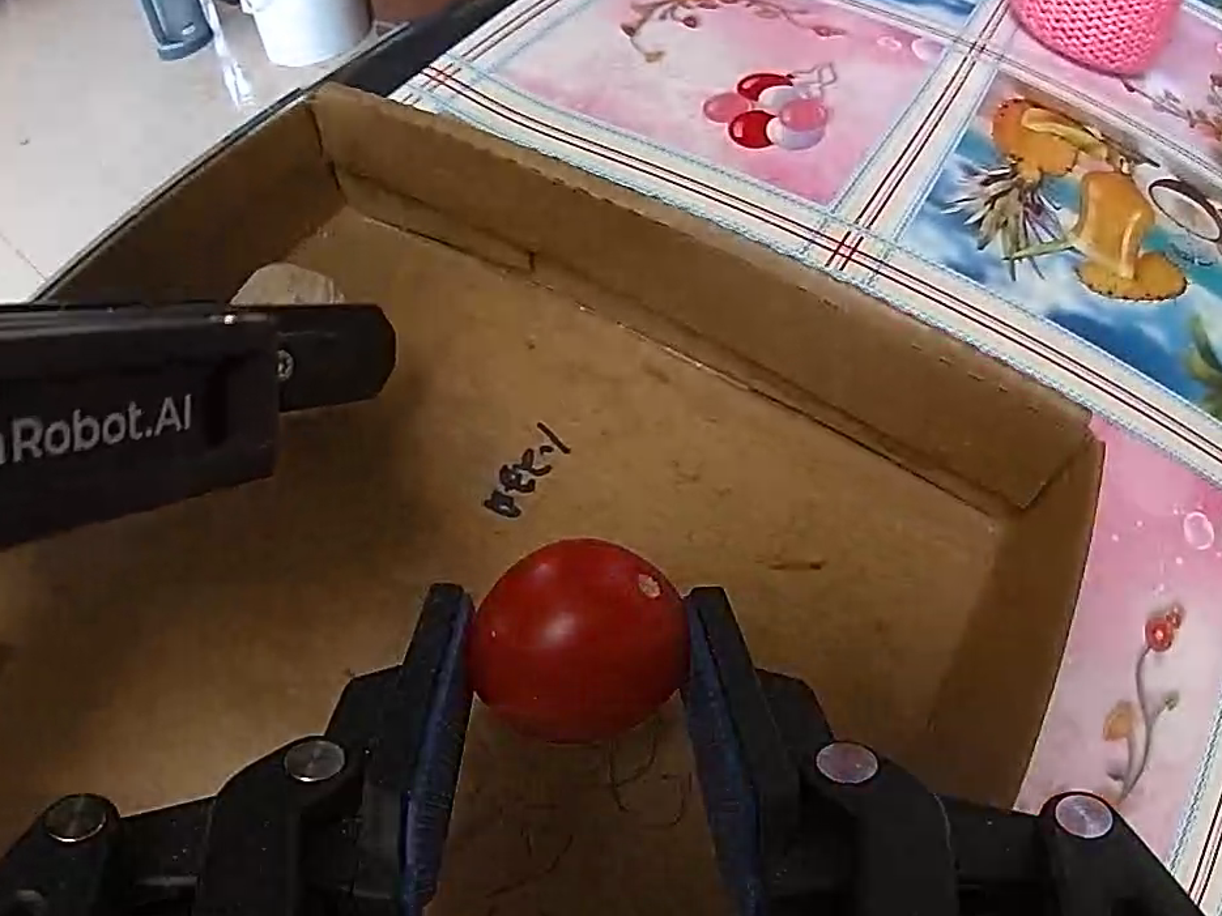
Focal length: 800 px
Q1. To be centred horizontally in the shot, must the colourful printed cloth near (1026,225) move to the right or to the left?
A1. left

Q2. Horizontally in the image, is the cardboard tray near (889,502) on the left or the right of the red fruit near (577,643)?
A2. right

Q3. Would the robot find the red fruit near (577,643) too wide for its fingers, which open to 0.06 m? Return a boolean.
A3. False

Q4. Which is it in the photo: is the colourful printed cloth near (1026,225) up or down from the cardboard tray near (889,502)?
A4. up

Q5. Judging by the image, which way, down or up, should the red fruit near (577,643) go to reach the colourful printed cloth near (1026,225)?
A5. up

